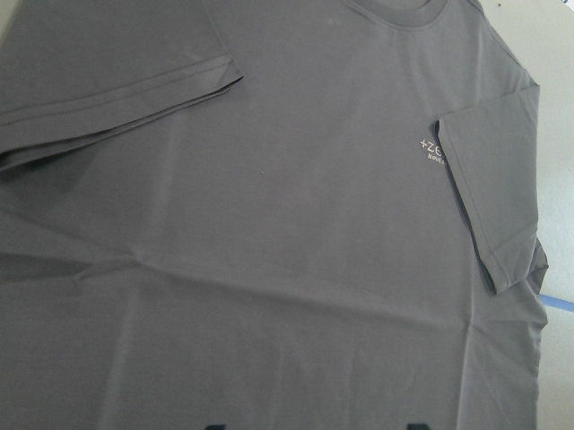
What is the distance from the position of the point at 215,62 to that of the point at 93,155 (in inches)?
4.24

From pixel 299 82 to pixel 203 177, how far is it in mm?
114

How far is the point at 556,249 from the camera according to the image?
0.460 m

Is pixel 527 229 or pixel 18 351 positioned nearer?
pixel 18 351

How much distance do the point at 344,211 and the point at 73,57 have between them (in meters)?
0.211

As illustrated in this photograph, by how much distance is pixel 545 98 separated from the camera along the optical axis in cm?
49.5

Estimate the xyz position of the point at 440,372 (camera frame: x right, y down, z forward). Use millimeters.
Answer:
(129, 130, 350)

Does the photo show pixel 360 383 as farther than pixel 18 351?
Yes

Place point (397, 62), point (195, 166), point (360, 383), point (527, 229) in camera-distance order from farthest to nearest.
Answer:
point (527, 229)
point (397, 62)
point (360, 383)
point (195, 166)

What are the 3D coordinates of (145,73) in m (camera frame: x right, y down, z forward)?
(-0.091, -0.093, 0.269)

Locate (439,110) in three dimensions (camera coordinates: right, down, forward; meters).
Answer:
(0.145, -0.102, 0.399)

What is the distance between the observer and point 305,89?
1.075 ft

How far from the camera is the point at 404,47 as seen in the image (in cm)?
39.0

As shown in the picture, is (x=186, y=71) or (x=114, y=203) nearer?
(x=114, y=203)

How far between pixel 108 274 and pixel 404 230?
9.22 inches

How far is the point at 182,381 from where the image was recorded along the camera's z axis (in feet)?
0.824

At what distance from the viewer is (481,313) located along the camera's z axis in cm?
38.4

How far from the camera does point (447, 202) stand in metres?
0.385

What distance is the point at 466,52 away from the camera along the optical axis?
1.423ft

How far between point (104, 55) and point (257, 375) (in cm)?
22.5

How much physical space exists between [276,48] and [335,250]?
0.161 m

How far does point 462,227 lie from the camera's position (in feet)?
1.275

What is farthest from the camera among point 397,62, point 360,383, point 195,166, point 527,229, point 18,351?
point 527,229
